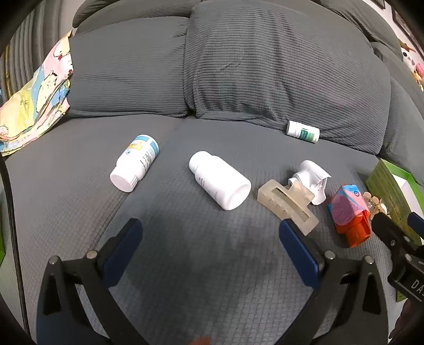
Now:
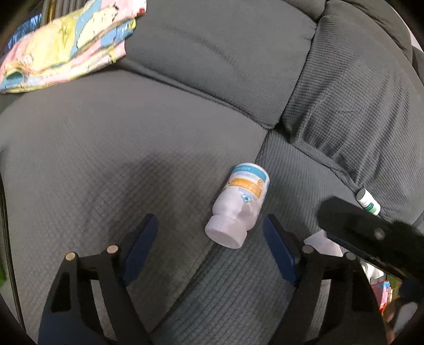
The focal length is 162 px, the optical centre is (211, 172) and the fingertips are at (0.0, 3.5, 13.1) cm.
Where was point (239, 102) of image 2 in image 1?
[147, 106]
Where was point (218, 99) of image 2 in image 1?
[134, 111]
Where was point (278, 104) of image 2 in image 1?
[175, 94]
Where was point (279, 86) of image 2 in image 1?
[168, 78]
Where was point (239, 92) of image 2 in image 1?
[143, 99]
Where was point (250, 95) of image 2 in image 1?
[153, 98]
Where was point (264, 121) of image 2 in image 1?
[172, 112]
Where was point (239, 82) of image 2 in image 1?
[141, 93]
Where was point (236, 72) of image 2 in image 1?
[136, 87]
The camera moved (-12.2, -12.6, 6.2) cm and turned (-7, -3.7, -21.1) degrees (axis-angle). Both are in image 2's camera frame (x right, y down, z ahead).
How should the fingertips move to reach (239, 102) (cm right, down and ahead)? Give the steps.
In image 1: (147, 106)
Lens distortion: too large to triangulate
Depth by eye ≈ 30.1 cm
Right of the camera ≈ 5.7 cm
Down from the camera ≈ -14.1 cm
From the fingertips = (right, down, depth) - fingertips = (5.7, -14.1, 30.1) - (0.0, 3.5, 13.1) = (5.7, -17.6, 17.0) cm
If I closed now, would that point be between the fingertips? no
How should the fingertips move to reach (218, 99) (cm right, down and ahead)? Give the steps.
In image 1: (134, 111)
Lens distortion: too large to triangulate
Depth by eye ≈ 31.1 cm
Right of the camera ≈ 1.4 cm
Down from the camera ≈ -15.2 cm
From the fingertips = (right, down, depth) - fingertips = (1.4, -15.2, 31.1) - (0.0, 3.5, 13.1) = (1.4, -18.7, 18.0) cm
If I closed now, would that point be between the fingertips? no
